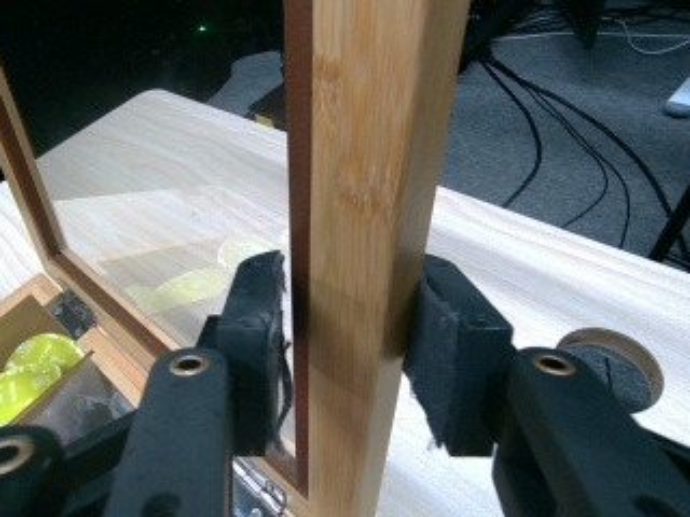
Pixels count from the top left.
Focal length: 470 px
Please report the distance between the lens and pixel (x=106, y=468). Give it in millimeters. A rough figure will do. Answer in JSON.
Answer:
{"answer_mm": 62}
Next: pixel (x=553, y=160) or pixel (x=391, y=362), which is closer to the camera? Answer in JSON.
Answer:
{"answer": "pixel (x=391, y=362)"}
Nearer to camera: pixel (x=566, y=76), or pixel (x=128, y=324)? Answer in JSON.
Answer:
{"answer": "pixel (x=128, y=324)"}
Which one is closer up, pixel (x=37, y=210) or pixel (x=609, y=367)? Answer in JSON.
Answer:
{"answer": "pixel (x=37, y=210)"}
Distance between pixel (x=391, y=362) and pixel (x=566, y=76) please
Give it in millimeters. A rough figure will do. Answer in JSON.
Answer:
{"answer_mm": 1745}
